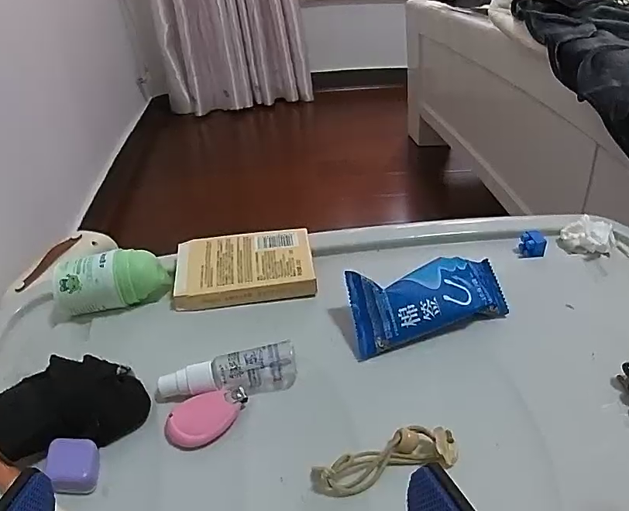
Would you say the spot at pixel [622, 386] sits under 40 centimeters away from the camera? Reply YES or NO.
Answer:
YES
